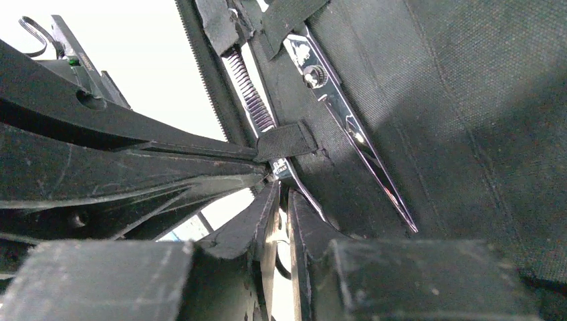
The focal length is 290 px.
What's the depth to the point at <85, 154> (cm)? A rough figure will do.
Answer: Close to 9 cm.
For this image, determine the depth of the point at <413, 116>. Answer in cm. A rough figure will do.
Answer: I'd estimate 10 cm.
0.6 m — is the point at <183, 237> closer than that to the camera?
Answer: yes
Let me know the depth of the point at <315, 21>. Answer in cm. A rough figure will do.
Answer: The depth is 12 cm.
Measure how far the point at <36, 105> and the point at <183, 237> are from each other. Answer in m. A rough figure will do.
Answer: 0.21 m or so.
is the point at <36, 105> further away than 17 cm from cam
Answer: no
